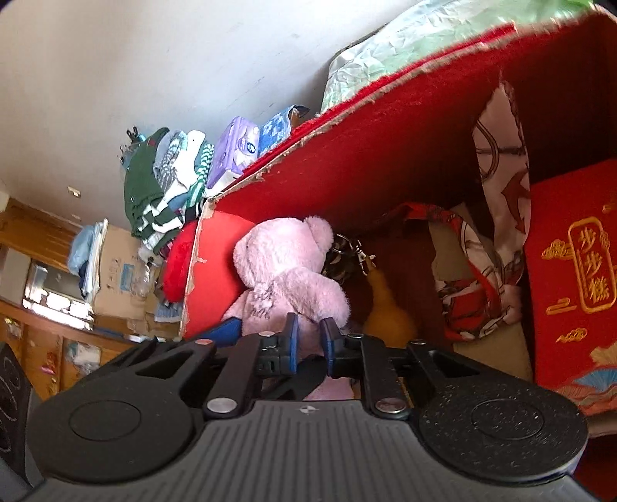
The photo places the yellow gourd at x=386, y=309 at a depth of 19.3 cm.
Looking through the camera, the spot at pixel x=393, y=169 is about 16.0 cm away.
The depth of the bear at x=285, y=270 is 16.0 cm.
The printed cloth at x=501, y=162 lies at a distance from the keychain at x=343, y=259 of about 15.0 cm.
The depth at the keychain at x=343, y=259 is 23.9 cm.
